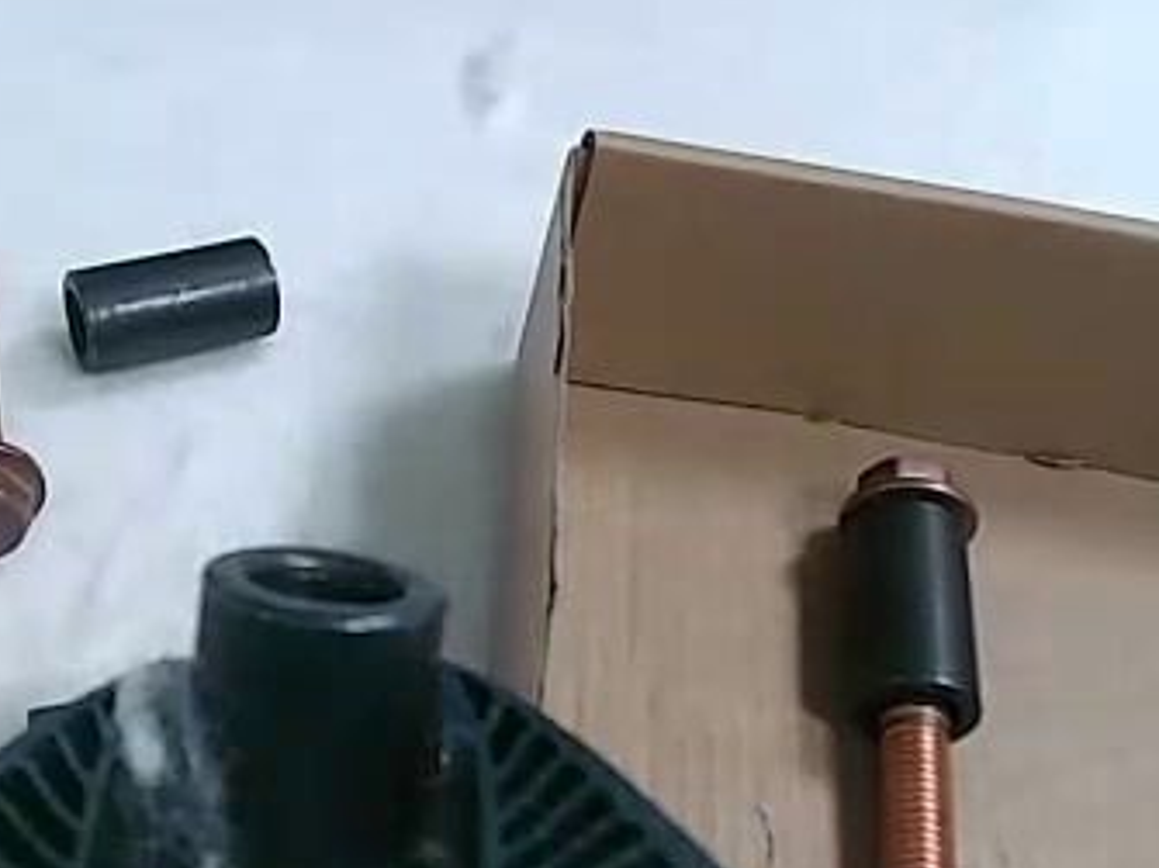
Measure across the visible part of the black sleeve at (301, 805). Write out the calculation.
Actual size ≈ 2.3 cm
Endpoints: (143, 798), (426, 811)
Size in pixels = √((426 − 143)² + (811 − 798)²) = 283 px
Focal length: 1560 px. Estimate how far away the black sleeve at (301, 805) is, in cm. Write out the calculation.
Depth = focal length × actual size ÷ size in pixels = 1560 × 2.3 ÷ 283 = 12.7 cm
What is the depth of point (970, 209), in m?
0.242
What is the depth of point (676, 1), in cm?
38.5
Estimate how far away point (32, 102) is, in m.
0.328
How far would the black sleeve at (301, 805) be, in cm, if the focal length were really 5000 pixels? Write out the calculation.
Depth = focal length × actual size ÷ size in pixels = 5000 × 2.3 ÷ 283 = 40.6 cm
